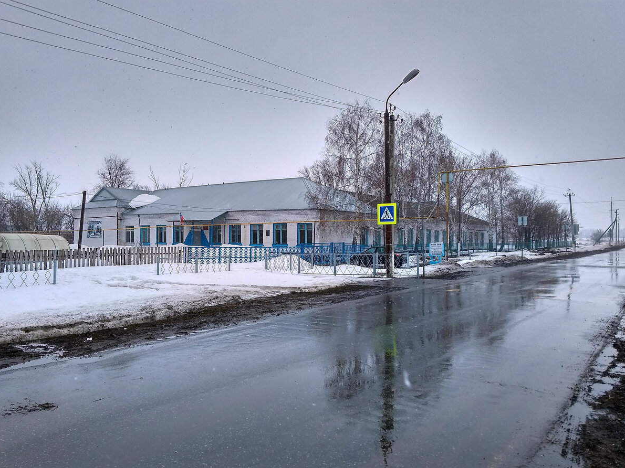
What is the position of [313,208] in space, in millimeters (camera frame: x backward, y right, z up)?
(-35065, 110, 2020)

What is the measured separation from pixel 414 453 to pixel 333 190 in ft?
103

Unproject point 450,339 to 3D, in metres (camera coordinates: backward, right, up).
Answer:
(-7.69, 2.40, -1.84)

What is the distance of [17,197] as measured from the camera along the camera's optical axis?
63.7 metres

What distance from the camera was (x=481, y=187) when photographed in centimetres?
4637

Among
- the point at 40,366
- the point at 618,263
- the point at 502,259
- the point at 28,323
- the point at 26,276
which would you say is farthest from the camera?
the point at 502,259

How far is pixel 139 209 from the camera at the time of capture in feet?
162

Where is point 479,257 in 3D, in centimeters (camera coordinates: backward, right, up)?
(-4239, 1602, -224)

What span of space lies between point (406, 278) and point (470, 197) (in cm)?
2895

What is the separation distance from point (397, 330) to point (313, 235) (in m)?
24.2

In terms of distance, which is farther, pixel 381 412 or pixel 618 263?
pixel 618 263

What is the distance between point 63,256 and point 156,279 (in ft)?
20.4

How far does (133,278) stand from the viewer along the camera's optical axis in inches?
708

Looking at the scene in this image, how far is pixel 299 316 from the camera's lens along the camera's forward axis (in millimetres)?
10435

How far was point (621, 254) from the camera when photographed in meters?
48.2

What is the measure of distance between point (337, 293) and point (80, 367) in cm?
1000

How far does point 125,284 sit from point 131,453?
1350cm

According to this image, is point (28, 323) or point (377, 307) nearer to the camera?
point (28, 323)

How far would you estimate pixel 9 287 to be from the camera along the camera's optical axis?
13.8 metres

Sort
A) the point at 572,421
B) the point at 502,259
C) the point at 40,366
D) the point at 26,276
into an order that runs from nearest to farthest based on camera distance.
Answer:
the point at 572,421 → the point at 40,366 → the point at 26,276 → the point at 502,259

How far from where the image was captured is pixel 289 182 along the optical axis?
4341 centimetres

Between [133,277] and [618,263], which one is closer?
[133,277]

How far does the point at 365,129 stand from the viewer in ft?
112
